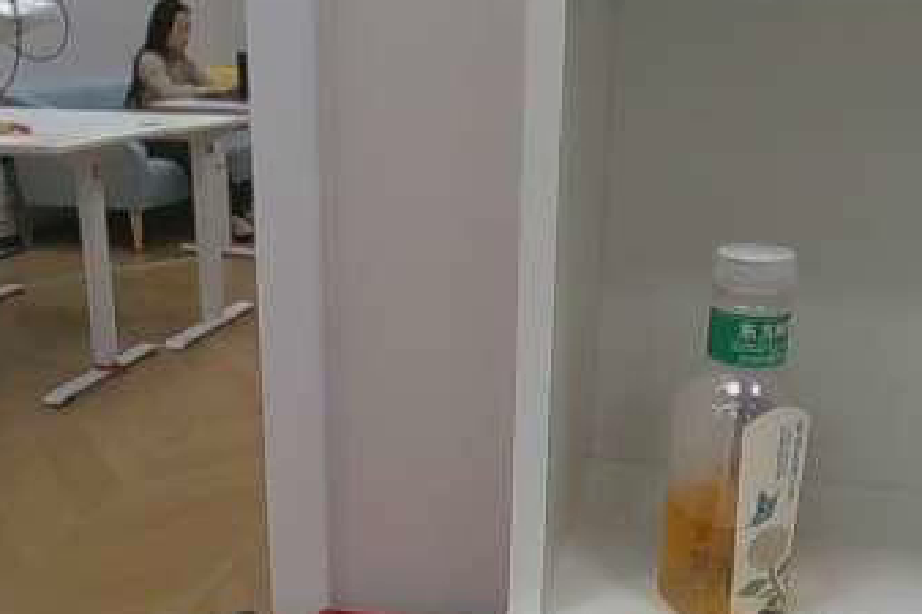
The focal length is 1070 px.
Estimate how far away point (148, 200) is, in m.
4.796
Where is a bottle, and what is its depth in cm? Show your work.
Pixel: (737, 451)
Edges: (671, 428), (807, 445)
Size in pixels = √((807 − 671)² + (445 − 428)²) = 137 px
Real size ≈ 6.9 cm
Depth = focal length × real size / size in pixels = 1070 × 6.9 / 137 = 53.9 cm
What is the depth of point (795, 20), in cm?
67.8
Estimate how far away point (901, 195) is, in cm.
69.6
